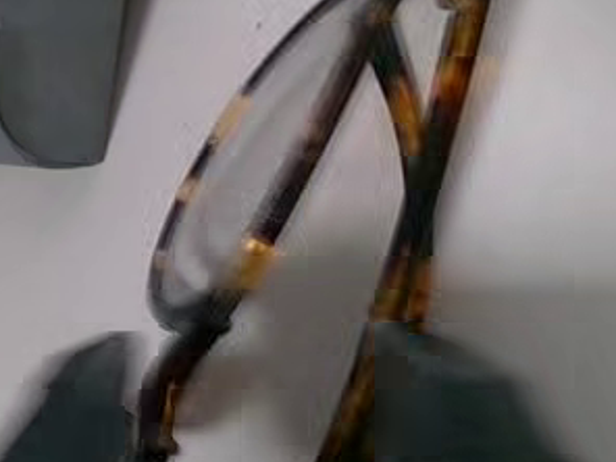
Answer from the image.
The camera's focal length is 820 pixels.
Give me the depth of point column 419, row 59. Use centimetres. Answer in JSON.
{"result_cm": 12.2}
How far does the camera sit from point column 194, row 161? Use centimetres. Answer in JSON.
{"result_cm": 14.0}
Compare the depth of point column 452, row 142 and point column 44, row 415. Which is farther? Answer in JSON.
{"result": "point column 452, row 142"}
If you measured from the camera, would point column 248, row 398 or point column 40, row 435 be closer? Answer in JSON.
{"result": "point column 40, row 435"}
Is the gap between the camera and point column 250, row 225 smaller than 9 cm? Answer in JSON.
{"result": false}
